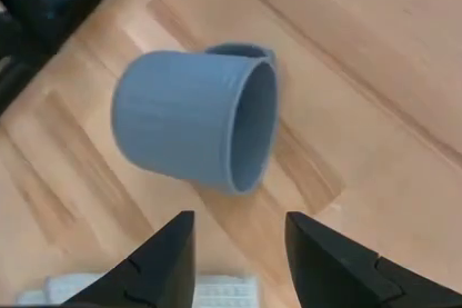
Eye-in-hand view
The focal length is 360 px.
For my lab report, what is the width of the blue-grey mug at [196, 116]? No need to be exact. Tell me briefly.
Maybe 7 centimetres.
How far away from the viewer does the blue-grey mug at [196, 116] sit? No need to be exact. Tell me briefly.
20 centimetres or so.
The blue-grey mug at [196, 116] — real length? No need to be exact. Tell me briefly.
Looks like 11 centimetres.
